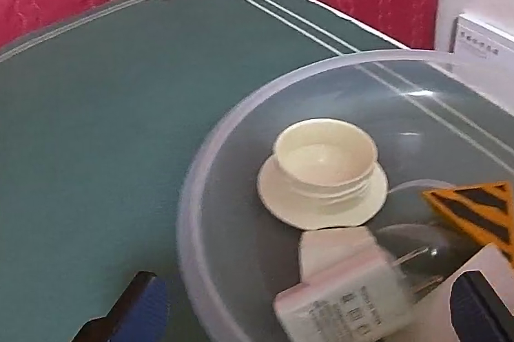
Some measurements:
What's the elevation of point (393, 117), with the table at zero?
Its height is 0 mm.
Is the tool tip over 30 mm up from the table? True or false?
true
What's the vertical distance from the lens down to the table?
The camera is at 165 mm.
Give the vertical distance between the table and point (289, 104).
Its height is 25 mm.
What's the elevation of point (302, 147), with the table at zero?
It's 26 mm up.
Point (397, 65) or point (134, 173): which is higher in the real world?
It's point (397, 65).
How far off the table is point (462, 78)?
Its height is 22 mm.
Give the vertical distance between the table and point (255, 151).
Its height is 19 mm.
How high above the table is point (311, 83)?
Its height is 31 mm.
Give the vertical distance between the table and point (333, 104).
Its height is 16 mm.
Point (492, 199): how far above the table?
Its height is 35 mm.
